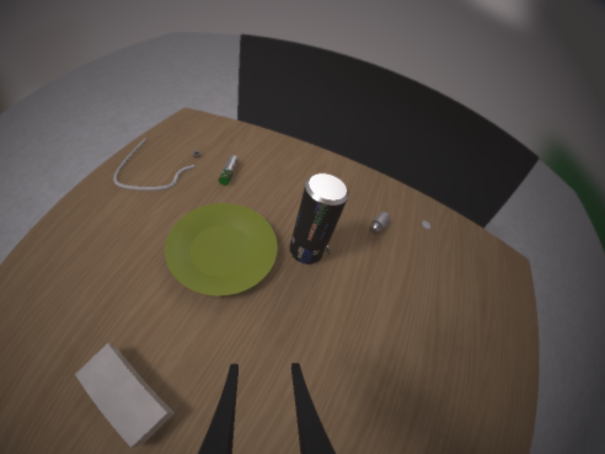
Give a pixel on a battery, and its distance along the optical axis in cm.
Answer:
[229,170], 47.4 cm

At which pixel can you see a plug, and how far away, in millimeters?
(380, 223), 454 millimeters

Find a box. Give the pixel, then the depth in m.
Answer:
(123, 396), 0.197 m

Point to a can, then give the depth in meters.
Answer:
(317, 217), 0.316 meters

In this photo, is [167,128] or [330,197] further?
[167,128]

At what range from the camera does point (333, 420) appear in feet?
0.854

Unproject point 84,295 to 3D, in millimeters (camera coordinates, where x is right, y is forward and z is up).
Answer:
(-312, 284, -94)

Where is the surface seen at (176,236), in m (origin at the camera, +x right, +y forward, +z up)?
(-0.186, 0.366, -0.013)

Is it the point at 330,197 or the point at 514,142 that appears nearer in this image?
the point at 330,197

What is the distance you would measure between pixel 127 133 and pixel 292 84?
142.0cm

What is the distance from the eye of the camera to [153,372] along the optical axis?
25.1 centimetres

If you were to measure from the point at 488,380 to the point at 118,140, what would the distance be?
213.9 cm

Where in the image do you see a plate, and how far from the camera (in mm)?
(220,249), 380 mm

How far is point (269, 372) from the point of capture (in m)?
0.286

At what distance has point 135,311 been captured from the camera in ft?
0.962

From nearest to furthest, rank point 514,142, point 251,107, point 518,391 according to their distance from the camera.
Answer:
point 518,391
point 514,142
point 251,107

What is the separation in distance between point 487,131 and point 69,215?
1086 millimetres

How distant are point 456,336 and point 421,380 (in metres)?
0.108

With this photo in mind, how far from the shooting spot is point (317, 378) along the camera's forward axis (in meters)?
0.292

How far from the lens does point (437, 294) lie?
40.9 centimetres

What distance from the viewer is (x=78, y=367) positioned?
220 mm

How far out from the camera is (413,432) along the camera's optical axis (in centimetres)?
25.9
